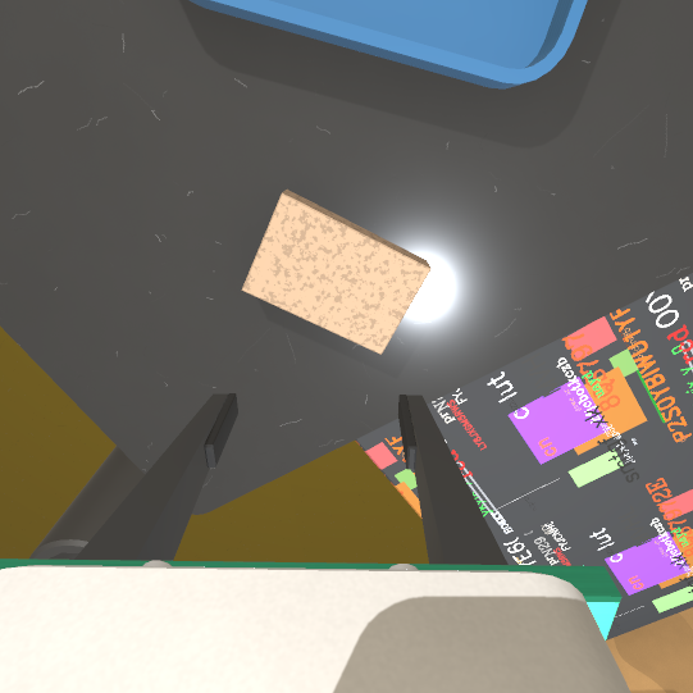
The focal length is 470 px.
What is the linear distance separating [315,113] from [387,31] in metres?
0.051

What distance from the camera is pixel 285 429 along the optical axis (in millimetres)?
327

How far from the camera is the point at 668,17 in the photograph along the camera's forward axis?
0.227 metres

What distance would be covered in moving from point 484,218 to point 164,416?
0.246 metres

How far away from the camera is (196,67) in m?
0.239

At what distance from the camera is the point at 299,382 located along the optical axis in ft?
1.022

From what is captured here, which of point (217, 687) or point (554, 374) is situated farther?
point (554, 374)

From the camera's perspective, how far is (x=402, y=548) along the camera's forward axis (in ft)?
4.835

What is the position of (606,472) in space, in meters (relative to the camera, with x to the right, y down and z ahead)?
(0.188, 0.091, 0.337)

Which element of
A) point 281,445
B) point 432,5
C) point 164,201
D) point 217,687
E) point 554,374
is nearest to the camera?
point 217,687

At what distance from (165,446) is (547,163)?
305mm

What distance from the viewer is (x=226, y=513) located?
56.19 inches

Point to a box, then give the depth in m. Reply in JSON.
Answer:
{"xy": [334, 273], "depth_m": 0.259}

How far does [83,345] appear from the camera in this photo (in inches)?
11.95

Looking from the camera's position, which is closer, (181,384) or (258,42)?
(258,42)

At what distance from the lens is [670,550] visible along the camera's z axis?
0.366 metres

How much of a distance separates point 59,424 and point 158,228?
1.279m

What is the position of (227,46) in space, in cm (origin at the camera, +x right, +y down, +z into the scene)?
(-6.0, -15.0, 23.5)
